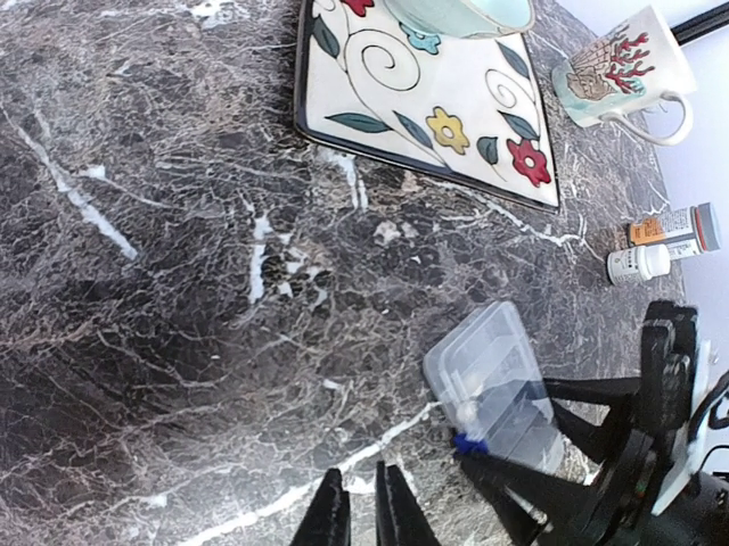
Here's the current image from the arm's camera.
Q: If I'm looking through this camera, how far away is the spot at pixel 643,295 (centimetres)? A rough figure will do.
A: 38
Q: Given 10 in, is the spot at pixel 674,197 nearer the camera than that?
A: no
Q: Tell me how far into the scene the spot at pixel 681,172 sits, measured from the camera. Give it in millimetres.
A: 520
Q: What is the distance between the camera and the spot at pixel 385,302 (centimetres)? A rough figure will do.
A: 20
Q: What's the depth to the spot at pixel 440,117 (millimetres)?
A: 226
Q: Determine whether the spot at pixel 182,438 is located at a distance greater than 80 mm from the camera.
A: yes
